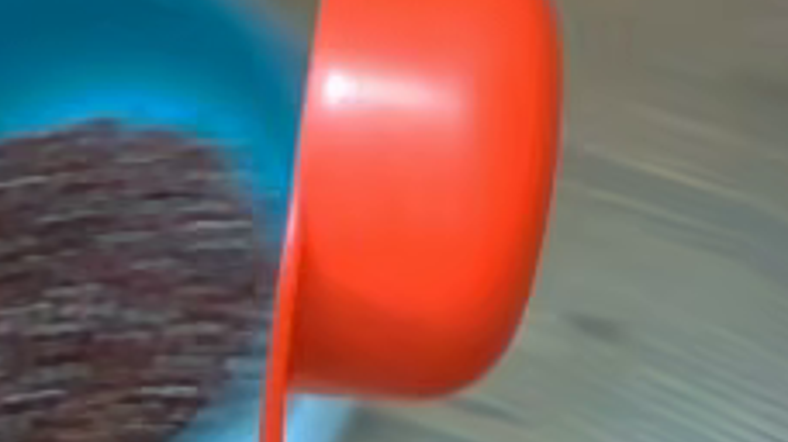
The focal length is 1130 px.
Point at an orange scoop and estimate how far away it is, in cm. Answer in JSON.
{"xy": [433, 67], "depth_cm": 12.0}
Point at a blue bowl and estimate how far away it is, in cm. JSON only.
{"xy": [50, 39], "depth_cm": 35.6}
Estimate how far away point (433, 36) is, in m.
0.121
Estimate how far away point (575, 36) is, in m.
0.414
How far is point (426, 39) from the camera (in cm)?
12.1
